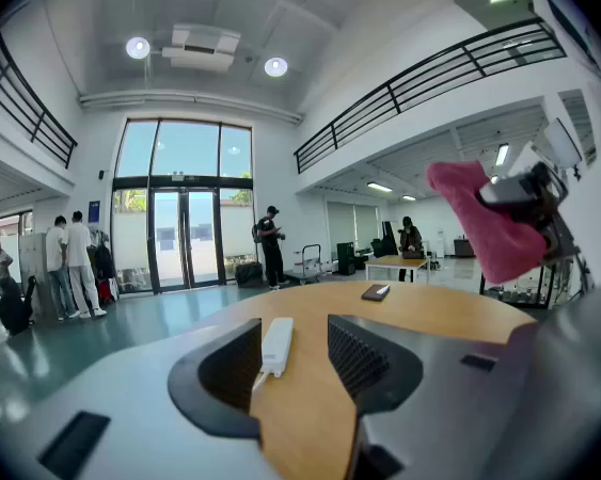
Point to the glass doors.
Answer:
(178,222)

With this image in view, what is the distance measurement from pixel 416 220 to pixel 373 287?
6349mm

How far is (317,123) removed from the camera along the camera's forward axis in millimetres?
3709

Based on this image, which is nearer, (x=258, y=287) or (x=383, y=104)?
(x=383, y=104)

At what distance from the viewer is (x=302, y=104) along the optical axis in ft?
12.603

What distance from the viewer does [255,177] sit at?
12.934ft

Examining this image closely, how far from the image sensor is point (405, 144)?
2.201 meters

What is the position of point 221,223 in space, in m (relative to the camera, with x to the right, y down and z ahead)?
(-1.938, -0.406, 3.715)

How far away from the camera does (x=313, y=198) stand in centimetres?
478.1

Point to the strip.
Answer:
(275, 344)

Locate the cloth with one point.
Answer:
(485,224)

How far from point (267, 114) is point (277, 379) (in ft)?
17.849

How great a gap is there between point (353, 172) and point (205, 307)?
4.148 meters

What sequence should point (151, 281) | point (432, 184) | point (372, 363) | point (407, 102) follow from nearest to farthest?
point (372, 363) → point (432, 184) → point (407, 102) → point (151, 281)

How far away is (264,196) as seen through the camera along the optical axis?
4.062 metres

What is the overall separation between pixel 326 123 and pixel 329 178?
4.780ft

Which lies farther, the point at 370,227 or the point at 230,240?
the point at 370,227

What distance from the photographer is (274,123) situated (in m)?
4.201

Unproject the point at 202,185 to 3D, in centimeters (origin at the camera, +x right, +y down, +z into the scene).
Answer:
(-234.1, -131.8, 338.9)

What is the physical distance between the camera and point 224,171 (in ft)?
12.135
